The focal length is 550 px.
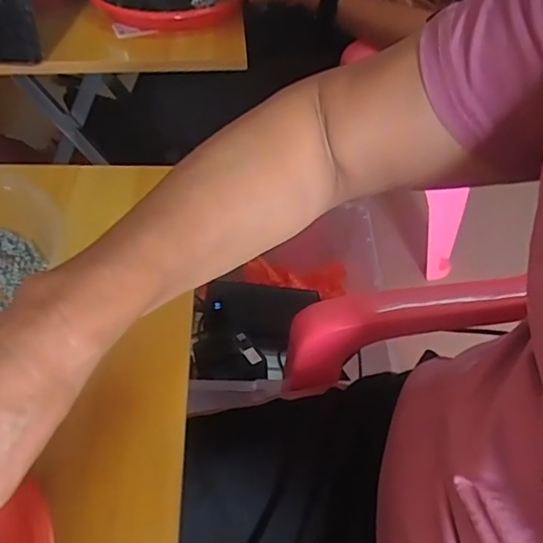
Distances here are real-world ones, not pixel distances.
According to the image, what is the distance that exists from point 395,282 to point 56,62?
71.7cm

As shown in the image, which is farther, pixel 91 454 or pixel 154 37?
pixel 154 37

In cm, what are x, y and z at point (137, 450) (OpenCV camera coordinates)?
(-7.7, 10.2, 31.1)

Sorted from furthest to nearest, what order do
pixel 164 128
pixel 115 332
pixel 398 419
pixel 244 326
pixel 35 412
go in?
pixel 164 128
pixel 244 326
pixel 398 419
pixel 115 332
pixel 35 412

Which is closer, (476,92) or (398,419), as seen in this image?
(476,92)

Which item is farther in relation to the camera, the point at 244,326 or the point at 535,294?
the point at 244,326

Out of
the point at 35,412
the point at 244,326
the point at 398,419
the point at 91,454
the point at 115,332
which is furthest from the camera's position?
the point at 244,326

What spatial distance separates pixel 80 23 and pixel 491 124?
69.1 centimetres

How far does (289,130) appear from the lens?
1.085ft

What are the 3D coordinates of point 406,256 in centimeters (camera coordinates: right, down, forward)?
(26.8, -2.9, 111.1)

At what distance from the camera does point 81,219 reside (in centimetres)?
51.9

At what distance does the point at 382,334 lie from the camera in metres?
0.453

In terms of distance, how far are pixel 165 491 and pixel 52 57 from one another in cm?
60.9

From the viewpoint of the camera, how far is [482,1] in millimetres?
268

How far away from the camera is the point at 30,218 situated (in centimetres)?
42.9

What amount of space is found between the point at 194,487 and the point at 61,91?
41.51 inches

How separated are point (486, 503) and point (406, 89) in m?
0.209

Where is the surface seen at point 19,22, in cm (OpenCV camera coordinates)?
(-30.2, -29.6, 67.4)

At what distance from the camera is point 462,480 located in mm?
276

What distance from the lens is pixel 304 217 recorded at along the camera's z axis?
36.5cm

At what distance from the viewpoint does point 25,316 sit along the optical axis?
23.7cm

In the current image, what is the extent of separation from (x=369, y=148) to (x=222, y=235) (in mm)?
95

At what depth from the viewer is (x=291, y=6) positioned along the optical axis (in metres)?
0.788
